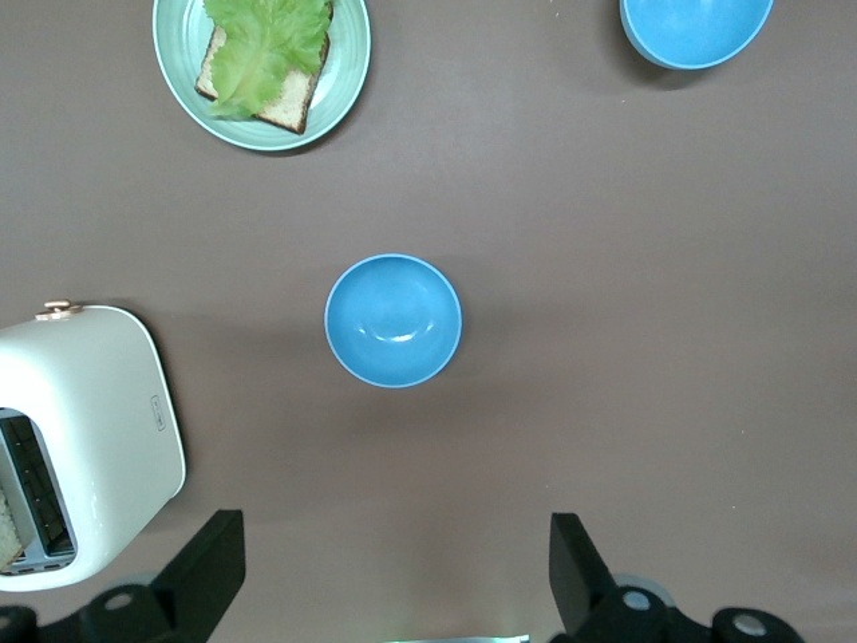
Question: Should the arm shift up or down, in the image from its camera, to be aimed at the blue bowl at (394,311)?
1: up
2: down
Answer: 1

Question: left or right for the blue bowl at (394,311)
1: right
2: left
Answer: 2

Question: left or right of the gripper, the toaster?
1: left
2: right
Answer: 1

